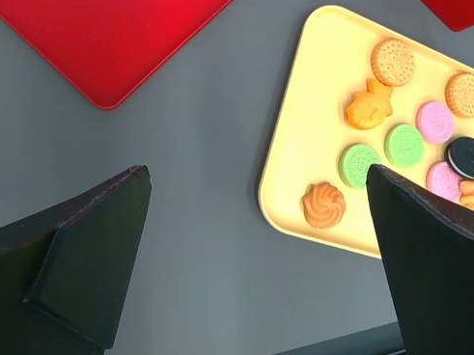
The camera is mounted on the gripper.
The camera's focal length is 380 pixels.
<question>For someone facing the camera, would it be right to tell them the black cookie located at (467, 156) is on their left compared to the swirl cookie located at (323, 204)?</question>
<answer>yes</answer>
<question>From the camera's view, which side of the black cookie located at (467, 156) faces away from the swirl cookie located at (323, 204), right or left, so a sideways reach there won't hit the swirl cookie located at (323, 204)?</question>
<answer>right</answer>
